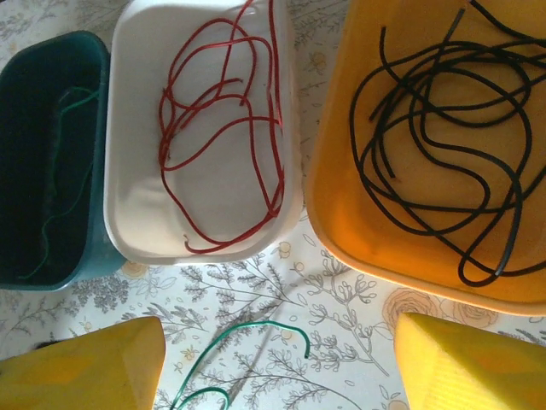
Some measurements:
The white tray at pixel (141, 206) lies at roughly 29.5 cm from the camera.
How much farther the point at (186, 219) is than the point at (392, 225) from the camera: 6.8 cm.
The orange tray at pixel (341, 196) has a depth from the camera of 24.3 cm.
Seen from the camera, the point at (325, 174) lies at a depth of 21.9 cm.
